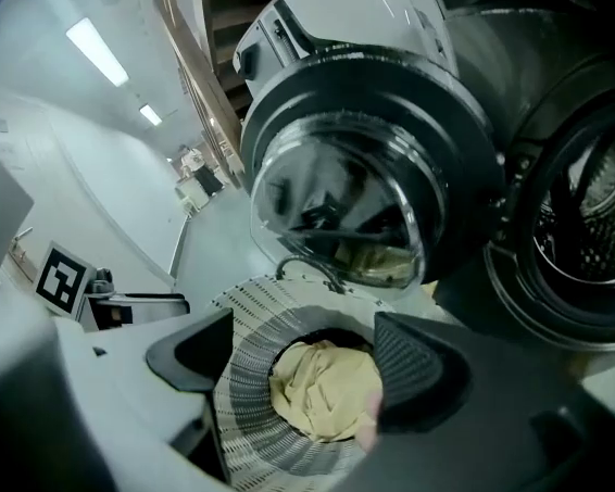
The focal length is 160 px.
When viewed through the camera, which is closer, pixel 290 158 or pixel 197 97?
pixel 290 158

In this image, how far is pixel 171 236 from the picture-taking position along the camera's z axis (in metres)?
1.803

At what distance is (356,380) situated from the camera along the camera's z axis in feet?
1.104

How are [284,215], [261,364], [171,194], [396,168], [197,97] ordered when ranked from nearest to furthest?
[396,168] → [284,215] → [261,364] → [197,97] → [171,194]

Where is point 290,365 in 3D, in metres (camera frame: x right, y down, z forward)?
(-0.046, 0.342, 0.414)

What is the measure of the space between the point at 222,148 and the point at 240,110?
3.815 feet

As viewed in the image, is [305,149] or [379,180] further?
[305,149]

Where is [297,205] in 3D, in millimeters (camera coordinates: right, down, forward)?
(-13, -53, 210)

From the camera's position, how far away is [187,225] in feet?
8.389

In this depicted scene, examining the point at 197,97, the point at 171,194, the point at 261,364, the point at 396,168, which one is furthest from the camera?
the point at 171,194

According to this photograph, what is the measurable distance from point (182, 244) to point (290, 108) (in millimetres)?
2481

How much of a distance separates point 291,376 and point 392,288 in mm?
407

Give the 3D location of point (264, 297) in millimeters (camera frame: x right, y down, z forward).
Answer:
(-96, 116, 357)

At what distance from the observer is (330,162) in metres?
0.153

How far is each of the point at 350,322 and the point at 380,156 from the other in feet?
1.133

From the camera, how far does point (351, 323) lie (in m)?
0.360

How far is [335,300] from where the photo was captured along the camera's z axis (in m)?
0.280

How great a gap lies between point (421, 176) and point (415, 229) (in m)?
0.057

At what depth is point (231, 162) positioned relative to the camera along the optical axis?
1354 millimetres

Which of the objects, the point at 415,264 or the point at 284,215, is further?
the point at 284,215

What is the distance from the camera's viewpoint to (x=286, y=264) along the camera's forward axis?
0.271 meters

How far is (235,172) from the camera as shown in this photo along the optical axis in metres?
1.449

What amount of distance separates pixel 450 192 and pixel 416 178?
5.8 centimetres
